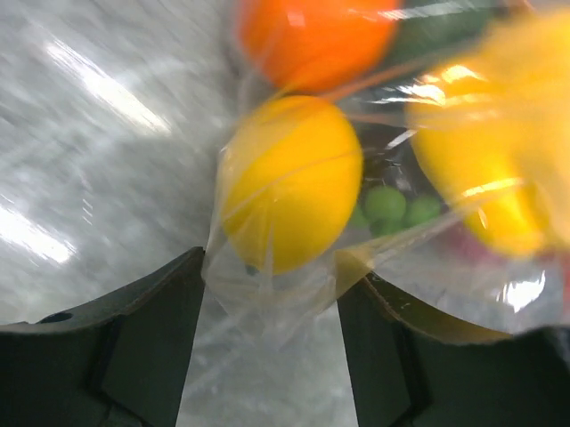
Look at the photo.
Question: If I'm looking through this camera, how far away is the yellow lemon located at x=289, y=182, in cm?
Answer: 14.2 centimetres

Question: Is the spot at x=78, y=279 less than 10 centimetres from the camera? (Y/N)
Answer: N

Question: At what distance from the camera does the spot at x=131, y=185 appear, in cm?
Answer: 18.2 centimetres

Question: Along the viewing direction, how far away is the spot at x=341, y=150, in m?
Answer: 0.151 metres

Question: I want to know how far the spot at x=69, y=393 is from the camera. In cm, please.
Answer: 6.0 centimetres

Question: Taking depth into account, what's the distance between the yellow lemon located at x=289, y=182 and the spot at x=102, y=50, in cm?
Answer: 11.5 centimetres

